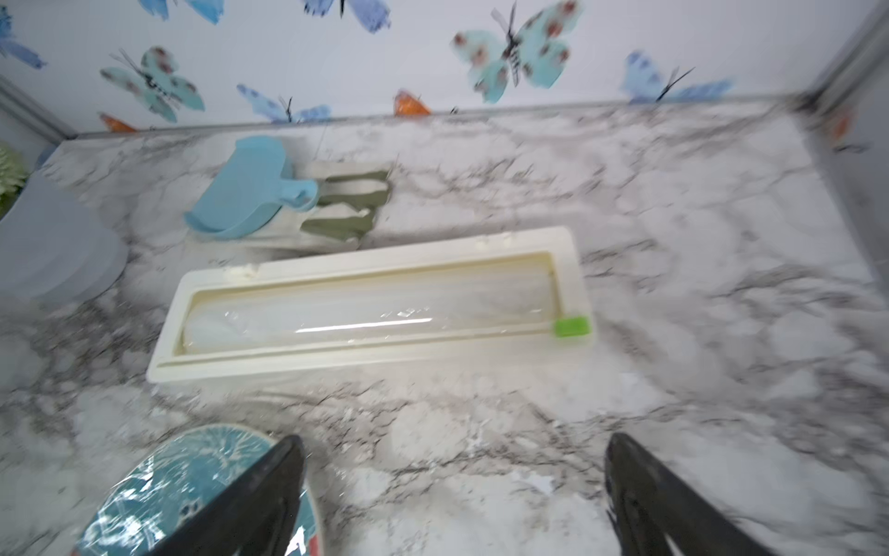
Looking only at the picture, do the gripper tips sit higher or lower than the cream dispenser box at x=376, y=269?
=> lower
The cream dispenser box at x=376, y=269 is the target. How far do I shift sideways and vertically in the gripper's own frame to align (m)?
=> 0.059 metres to the left, then 0.021 metres down
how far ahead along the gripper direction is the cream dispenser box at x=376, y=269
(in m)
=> 0.166 metres
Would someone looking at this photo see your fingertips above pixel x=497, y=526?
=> yes
